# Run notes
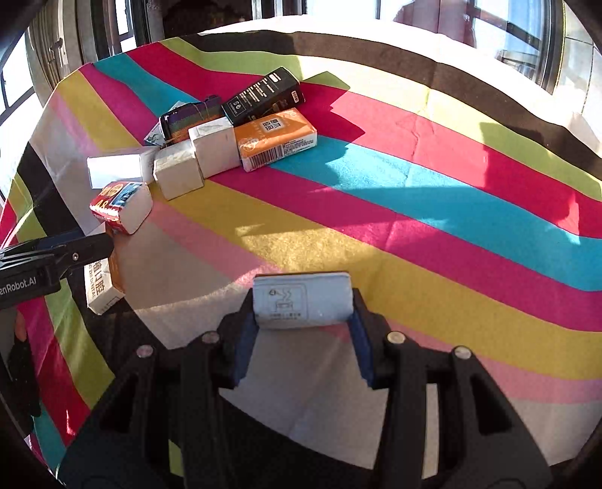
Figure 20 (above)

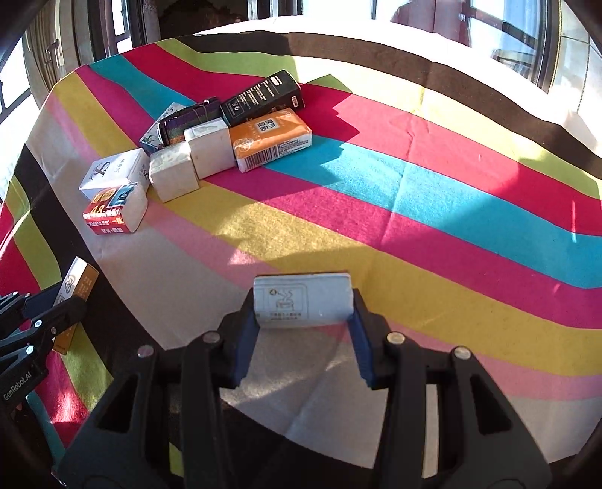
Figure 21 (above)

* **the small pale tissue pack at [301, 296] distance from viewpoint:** 0.101 m
